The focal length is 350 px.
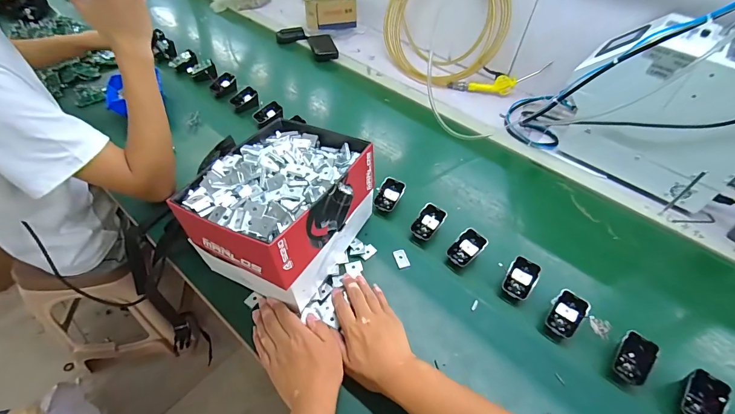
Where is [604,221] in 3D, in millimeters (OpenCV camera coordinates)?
(475, 29, 708)

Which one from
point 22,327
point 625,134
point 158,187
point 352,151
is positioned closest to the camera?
point 352,151

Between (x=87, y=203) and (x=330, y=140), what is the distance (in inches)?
22.07

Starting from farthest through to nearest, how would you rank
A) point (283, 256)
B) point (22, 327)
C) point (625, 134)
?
point (22, 327) → point (625, 134) → point (283, 256)

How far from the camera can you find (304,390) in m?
0.431

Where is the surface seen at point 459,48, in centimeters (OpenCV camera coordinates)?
(28.9, -50.0, 111.0)

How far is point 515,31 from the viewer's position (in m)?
0.970

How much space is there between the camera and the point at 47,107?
53.2 centimetres

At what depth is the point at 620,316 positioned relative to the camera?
62.1 centimetres

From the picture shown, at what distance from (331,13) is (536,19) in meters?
0.613

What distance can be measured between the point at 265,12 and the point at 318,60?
450 mm

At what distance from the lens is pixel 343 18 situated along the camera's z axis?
1162 mm

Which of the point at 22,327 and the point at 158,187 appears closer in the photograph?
the point at 158,187

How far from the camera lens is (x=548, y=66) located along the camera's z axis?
0.952m

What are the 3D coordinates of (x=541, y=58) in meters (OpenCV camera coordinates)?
(0.472, -0.402, 0.954)

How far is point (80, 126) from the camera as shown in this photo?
1.851 feet

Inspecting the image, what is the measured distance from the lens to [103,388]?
107.6 centimetres

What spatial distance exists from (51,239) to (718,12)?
1.195m

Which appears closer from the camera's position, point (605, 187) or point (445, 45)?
point (605, 187)

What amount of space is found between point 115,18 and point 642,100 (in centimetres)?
92.5

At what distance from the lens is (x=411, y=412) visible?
41.3cm

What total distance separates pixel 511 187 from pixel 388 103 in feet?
1.268

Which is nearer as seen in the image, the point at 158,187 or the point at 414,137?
the point at 158,187
